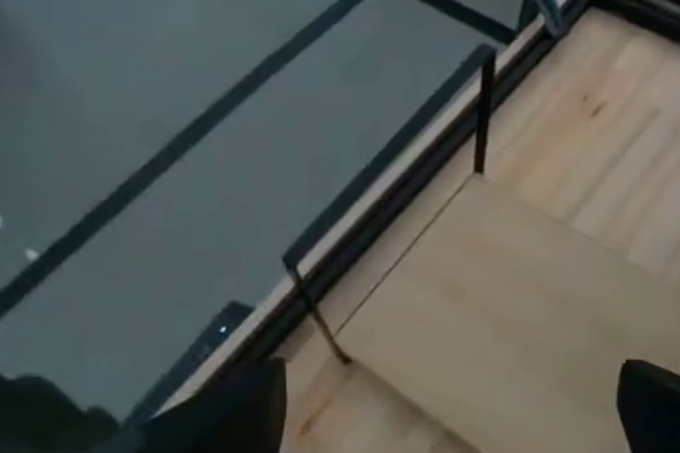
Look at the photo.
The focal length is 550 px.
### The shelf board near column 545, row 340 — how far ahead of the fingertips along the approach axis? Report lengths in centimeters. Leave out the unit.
28.5

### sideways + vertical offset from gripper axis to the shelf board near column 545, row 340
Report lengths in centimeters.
right 9.0 / down 12.1

